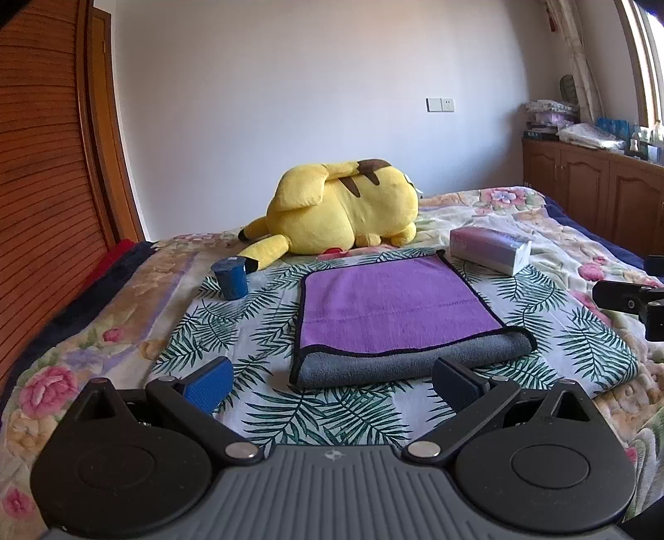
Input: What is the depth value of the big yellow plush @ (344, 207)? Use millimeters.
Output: 713 mm.
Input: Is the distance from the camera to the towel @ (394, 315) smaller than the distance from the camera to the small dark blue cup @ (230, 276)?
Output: Yes.
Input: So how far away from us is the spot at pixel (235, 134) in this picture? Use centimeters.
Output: 148.3 cm.
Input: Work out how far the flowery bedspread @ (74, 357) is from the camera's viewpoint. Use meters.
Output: 0.368 m.
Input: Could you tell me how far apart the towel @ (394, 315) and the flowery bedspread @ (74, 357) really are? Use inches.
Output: 20.8 in.
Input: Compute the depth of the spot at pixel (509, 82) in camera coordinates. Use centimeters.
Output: 135.7 cm.
